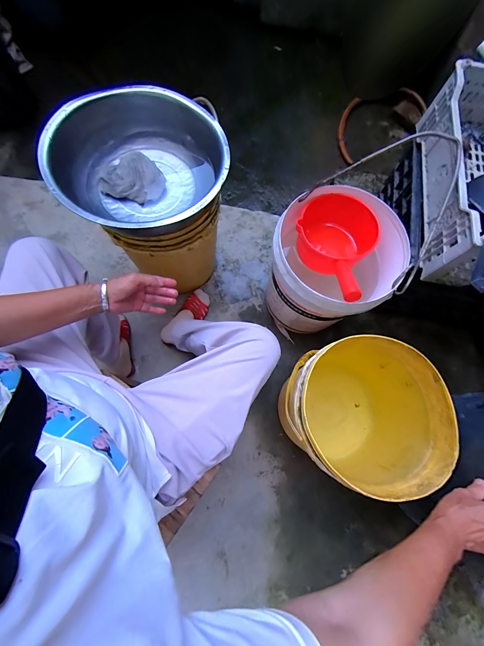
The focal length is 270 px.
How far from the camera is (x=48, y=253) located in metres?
0.55

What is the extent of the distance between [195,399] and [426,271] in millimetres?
618

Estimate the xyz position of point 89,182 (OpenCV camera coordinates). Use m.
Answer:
(-0.348, -0.319, 0.612)

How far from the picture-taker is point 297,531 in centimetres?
76.2

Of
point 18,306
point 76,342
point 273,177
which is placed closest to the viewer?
point 18,306

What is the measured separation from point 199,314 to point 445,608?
1.06m

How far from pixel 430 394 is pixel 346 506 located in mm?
445

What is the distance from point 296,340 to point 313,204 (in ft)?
1.46

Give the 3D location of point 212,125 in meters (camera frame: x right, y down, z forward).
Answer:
(-0.065, -0.436, 0.592)

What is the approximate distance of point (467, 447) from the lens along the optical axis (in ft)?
1.60

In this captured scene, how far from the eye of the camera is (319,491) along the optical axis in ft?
2.59

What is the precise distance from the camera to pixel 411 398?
0.63 metres

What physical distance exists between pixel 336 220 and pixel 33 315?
68.5 centimetres

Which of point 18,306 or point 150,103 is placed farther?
point 150,103

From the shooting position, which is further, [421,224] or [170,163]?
[421,224]

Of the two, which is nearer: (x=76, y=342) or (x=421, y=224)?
(x=76, y=342)

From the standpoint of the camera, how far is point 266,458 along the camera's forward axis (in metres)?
0.81

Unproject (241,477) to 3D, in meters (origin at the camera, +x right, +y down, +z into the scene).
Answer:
(-0.001, 0.459, 0.797)

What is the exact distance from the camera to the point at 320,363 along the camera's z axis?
29.23 inches

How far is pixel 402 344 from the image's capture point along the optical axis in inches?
22.11

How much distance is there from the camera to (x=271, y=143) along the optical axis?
4.589 ft

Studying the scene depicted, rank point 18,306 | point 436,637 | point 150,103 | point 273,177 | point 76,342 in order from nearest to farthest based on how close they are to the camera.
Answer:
1. point 18,306
2. point 76,342
3. point 150,103
4. point 436,637
5. point 273,177

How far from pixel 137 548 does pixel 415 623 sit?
0.28 metres
